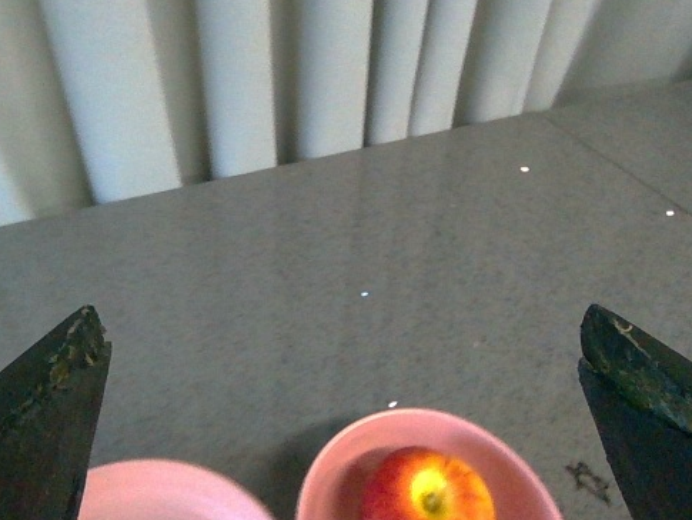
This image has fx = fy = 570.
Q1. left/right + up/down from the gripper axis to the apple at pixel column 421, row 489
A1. right: 6.3 cm / down: 20.6 cm

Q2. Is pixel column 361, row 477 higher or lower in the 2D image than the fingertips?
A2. lower

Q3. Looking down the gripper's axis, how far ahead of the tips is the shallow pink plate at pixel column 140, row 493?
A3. 12.2 cm

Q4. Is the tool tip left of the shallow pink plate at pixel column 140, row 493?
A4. nope

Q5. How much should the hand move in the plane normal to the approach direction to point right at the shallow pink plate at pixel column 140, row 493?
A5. left: 9.1 cm / down: 24.8 cm

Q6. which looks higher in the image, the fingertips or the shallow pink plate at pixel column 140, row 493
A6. the fingertips

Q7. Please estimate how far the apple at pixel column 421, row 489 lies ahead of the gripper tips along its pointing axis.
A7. 9.7 cm

